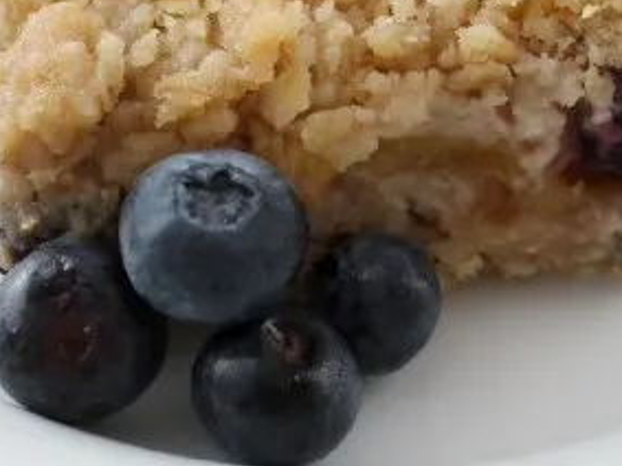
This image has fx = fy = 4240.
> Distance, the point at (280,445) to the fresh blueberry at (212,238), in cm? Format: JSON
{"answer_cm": 1.8}
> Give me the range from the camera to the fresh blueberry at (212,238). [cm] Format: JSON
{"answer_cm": 34.8}
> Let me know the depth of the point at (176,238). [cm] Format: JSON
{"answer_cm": 34.8}
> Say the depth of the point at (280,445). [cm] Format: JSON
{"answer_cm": 34.8}
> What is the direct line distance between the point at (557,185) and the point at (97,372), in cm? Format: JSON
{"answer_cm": 4.6}
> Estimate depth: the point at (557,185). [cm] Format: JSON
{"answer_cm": 37.0}
